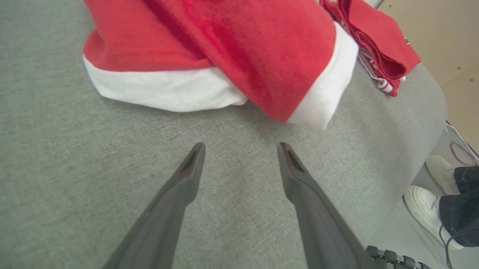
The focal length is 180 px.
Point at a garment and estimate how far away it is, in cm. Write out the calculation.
Pixel: (224, 49)
Opposite edges: (84, 58), (355, 64)
Size in pixels = √((355 − 84)² + (64 − 58)²) = 271 px
True size ≈ 16.4 cm
Depth = focal length × true size ÷ size in pixels = 180 × 16.4 ÷ 271 = 10.9 cm
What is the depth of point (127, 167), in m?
0.110
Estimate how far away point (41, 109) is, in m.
0.109
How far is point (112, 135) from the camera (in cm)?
11.5
